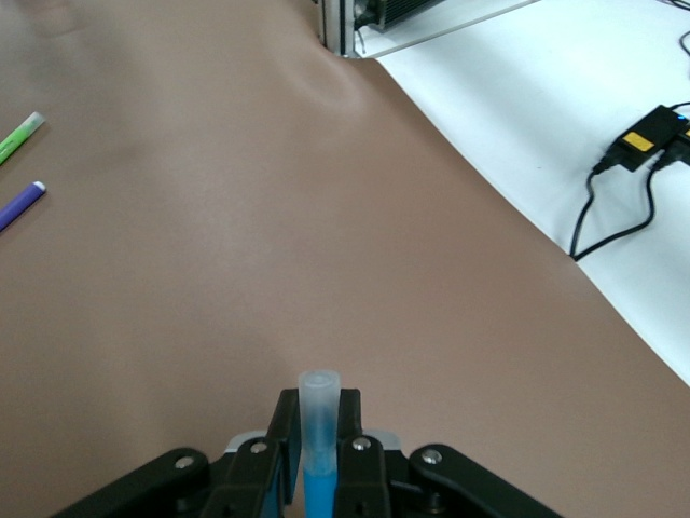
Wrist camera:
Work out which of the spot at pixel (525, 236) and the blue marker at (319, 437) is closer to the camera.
the blue marker at (319, 437)
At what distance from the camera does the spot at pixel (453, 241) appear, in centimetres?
47.5 centimetres
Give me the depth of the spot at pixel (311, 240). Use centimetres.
47.7 centimetres
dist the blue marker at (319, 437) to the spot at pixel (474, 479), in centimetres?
6.6 centimetres
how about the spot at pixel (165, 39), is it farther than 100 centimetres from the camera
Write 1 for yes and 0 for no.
0
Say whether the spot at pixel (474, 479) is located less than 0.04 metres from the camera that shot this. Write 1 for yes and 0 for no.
0
